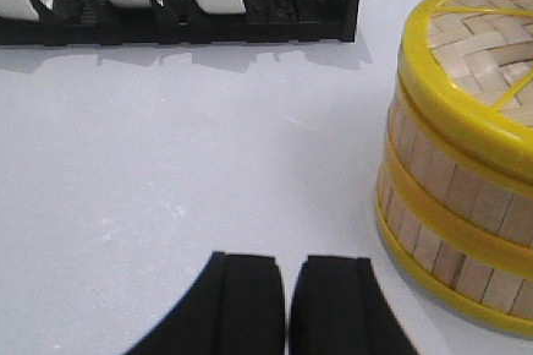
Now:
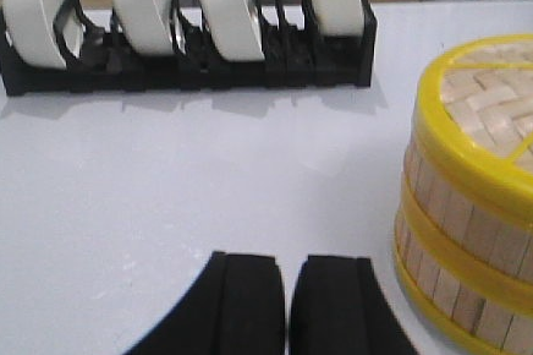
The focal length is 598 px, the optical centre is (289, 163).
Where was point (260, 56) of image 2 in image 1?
[242, 9]
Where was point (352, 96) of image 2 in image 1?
[336, 50]
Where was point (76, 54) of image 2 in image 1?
[49, 5]
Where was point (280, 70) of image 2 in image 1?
[262, 23]
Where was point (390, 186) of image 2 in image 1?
[373, 143]
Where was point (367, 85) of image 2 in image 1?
[351, 39]
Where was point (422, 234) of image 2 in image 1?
[404, 190]
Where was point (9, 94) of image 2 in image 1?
out of view
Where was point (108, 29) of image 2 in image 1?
out of view
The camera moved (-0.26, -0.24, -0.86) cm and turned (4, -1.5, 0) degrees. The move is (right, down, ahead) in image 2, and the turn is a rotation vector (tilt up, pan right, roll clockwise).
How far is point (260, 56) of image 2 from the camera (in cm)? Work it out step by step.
Match in image 1: (242, 9)
Lens distortion: small
With the camera's turn undone = (242, 9) rotated by (-4, 1.5, 0) degrees = (258, 53)
Disparity in y = 53 - 56 = -3 px, too small to triangulate
Estimated depth ≈ 66.4 cm
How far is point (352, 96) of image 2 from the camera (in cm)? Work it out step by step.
Match in image 1: (336, 50)
Lens distortion: small
With the camera's turn undone = (336, 50) rotated by (-4, 1.5, 0) degrees = (351, 93)
Disparity in y = 93 - 96 = -3 px, too small to triangulate
Estimated depth ≈ 67.5 cm
